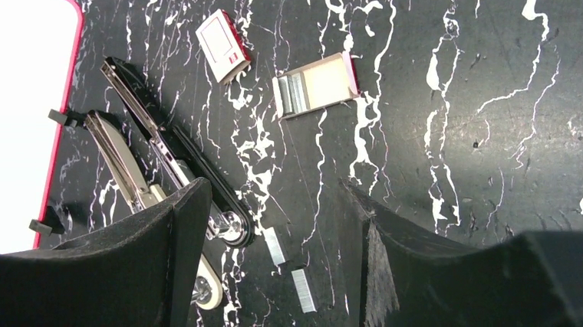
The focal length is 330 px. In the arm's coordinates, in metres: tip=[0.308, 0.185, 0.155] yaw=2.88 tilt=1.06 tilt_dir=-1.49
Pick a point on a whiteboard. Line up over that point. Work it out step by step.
Whiteboard: pixel (22, 20)
Going straight down, the gripper lands at: (367, 181)
Offset right in the image ≈ -0.383 m
Offset up in the image ≈ 0.196 m
Image right, in the arm's axes = (cos(yaw), sin(yaw)) = (cos(2.88), sin(2.88)) = (-0.966, 0.259)
Image up, in the arm's axes = (-sin(yaw), cos(yaw)) = (-0.259, -0.966)
Move = offset right × image right + offset up × image up = -0.383 × (-0.966, 0.259) + 0.196 × (-0.259, -0.966) = (0.319, -0.289) m
Target = tip + move = (0.308, 0.185) + (0.319, -0.289) = (0.627, -0.104) m
Distance to move = √(0.319² + (-0.289)²) = 0.430 m
Lined up to begin with (within 0.02 m)? 0.430 ≥ 0.02, so no
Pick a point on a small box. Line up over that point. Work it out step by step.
Small box: pixel (221, 43)
Going straight down, the gripper lands at: (367, 181)
Offset right in the image ≈ -0.142 m
Offset up in the image ≈ 0.142 m
Image right, in the arm's axes = (cos(yaw), sin(yaw)) = (cos(2.88), sin(2.88)) = (-0.966, 0.259)
Image up, in the arm's axes = (-sin(yaw), cos(yaw)) = (-0.259, -0.966)
Move = offset right × image right + offset up × image up = -0.142 × (-0.966, 0.259) + 0.142 × (-0.259, -0.966) = (0.100, -0.174) m
Target = tip + move = (0.308, 0.185) + (0.100, -0.174) = (0.408, 0.011) m
Distance to move = √(0.100² + (-0.174)²) = 0.201 m
Lined up to begin with (within 0.02 m)? 0.201 ≥ 0.02, so no
